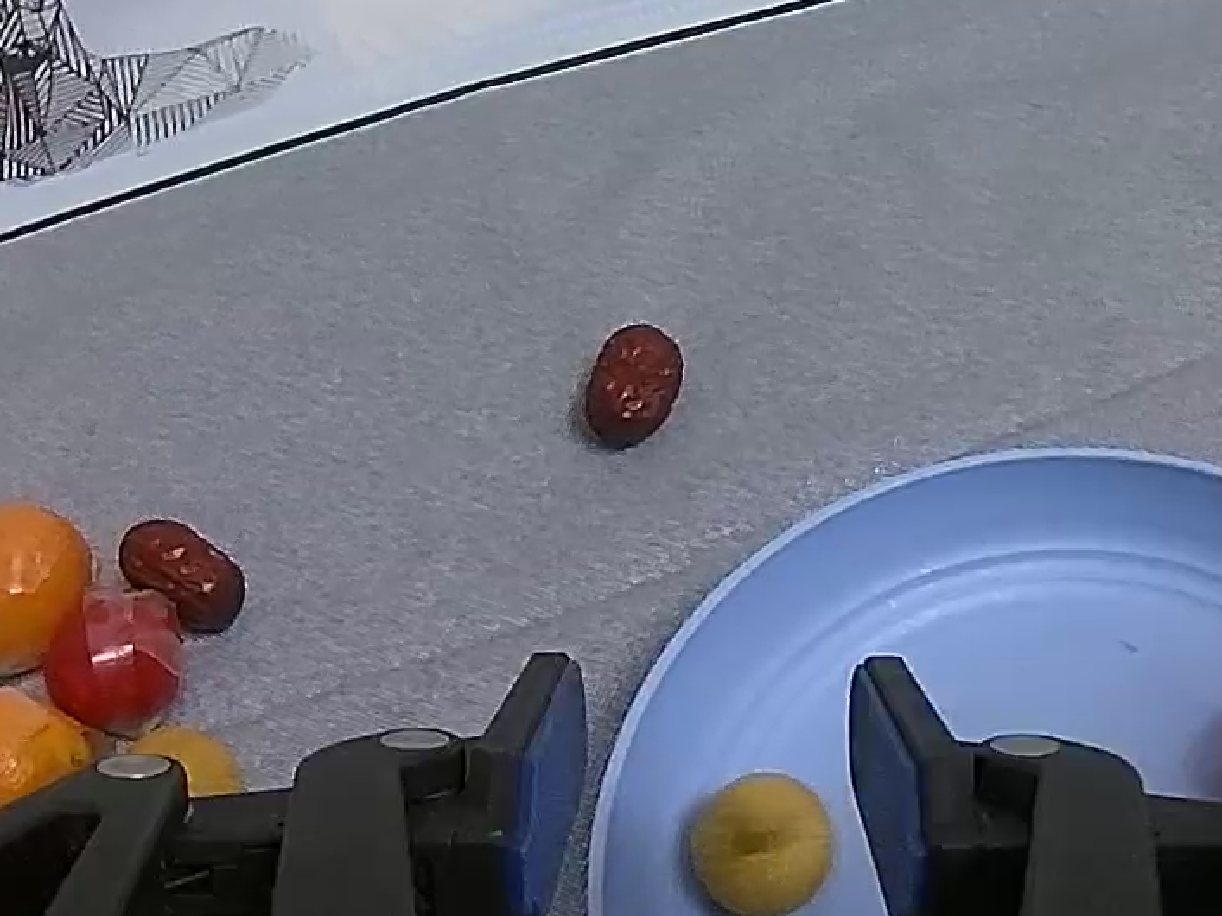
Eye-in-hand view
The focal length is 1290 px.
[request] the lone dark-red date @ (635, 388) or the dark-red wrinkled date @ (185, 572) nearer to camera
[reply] The dark-red wrinkled date is closer.
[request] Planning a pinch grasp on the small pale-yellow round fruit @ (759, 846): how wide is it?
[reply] Looks like 2.9 centimeters.
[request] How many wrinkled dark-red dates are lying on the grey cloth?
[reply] Two.
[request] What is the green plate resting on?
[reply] The plate is blue; it's on grey fabric.
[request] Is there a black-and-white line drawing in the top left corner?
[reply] Yes, there is.
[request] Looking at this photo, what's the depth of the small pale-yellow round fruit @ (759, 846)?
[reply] 22.9 centimeters from the camera.
